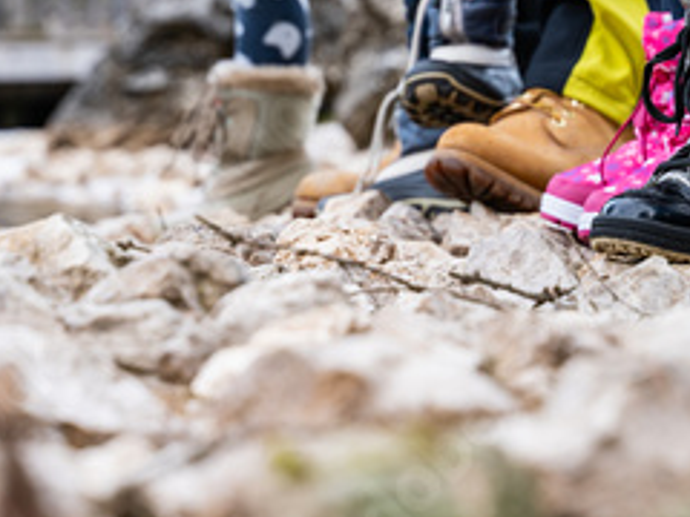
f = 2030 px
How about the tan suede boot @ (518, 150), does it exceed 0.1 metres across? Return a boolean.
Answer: false
